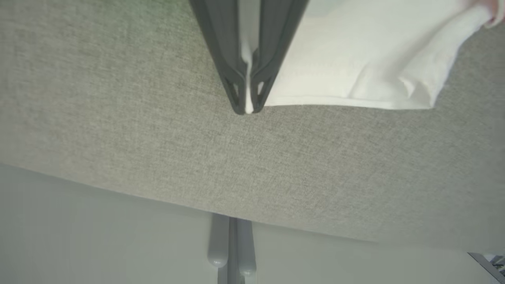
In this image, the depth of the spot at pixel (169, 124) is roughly 14 centimetres.
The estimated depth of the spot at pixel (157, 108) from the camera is 13 centimetres.
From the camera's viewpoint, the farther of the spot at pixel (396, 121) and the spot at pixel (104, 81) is the spot at pixel (396, 121).
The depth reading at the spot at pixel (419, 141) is 16 centimetres.
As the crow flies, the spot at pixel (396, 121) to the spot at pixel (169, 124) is 17 centimetres.
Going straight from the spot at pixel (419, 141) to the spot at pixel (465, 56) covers 7 centimetres.
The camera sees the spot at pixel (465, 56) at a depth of 13 centimetres.
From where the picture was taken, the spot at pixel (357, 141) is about 16 centimetres away.
